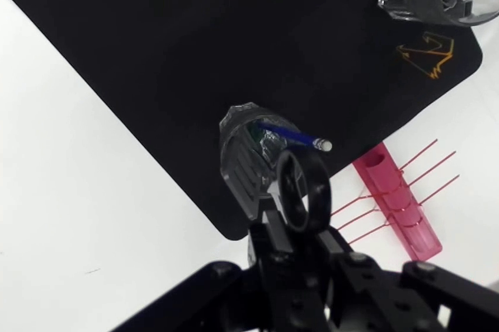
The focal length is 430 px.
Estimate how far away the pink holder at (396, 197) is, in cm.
52.6
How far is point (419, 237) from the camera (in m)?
0.558
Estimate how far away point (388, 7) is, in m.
0.451
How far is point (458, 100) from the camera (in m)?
0.514
